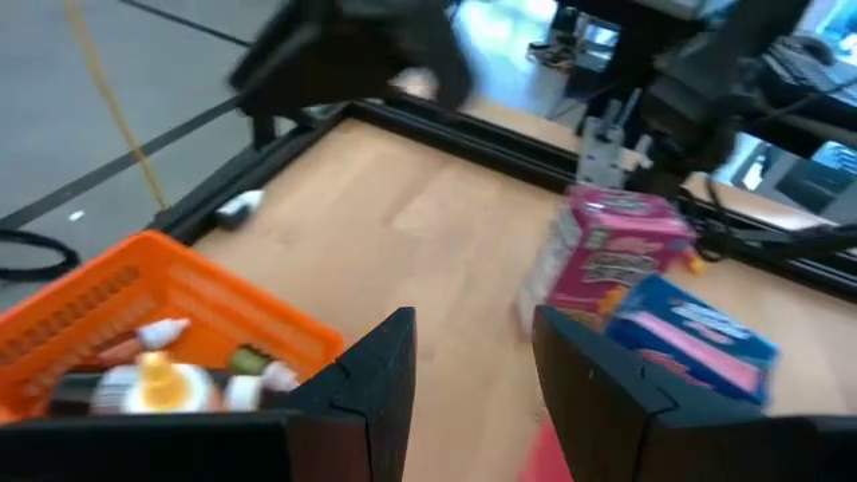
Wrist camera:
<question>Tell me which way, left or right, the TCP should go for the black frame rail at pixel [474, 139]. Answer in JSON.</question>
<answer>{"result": "right"}</answer>
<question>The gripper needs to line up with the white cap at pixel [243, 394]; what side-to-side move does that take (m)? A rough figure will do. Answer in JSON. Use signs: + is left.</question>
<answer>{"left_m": 0.11}</answer>
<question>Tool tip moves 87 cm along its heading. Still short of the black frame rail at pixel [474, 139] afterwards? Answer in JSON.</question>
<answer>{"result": false}</answer>
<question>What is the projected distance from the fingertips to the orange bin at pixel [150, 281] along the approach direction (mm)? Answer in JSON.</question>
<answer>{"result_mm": 151}</answer>
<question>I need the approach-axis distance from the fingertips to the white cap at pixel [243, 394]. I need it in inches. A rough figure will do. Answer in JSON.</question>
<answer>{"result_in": 4}</answer>
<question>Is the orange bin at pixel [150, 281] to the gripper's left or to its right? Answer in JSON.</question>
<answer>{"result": "left"}</answer>
